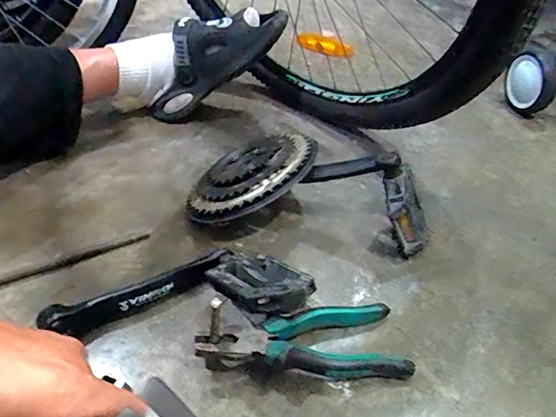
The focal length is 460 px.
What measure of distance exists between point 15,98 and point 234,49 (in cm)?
29.8

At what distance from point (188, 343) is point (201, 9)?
596 millimetres

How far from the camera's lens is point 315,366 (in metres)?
0.401

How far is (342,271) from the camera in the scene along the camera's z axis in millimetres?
522

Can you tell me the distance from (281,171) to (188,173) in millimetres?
175

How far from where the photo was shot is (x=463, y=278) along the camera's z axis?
520 millimetres

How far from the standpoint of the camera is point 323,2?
63.0 centimetres

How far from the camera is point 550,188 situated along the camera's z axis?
0.661 metres

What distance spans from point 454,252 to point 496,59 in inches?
8.76

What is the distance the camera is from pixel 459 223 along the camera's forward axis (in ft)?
1.953

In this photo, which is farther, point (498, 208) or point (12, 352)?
point (498, 208)

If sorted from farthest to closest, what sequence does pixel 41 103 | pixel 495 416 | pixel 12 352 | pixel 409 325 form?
1. pixel 41 103
2. pixel 409 325
3. pixel 495 416
4. pixel 12 352

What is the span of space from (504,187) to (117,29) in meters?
0.632

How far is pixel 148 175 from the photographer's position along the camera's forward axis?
0.635m

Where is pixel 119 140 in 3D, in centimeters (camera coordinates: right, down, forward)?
(-24.1, -10.2, 70.3)

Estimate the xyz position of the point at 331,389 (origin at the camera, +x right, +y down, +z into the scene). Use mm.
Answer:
(47, 159, 409)

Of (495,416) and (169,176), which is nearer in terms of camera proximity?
(495,416)

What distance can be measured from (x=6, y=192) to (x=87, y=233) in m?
0.152

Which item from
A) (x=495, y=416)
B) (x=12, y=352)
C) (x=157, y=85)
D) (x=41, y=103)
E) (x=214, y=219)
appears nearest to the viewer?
(x=12, y=352)

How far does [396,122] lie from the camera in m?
0.695

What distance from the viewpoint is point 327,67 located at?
91.0 cm

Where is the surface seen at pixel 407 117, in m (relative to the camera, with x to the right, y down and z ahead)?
(0.188, -0.131, 0.670)

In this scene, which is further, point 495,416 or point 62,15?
point 62,15
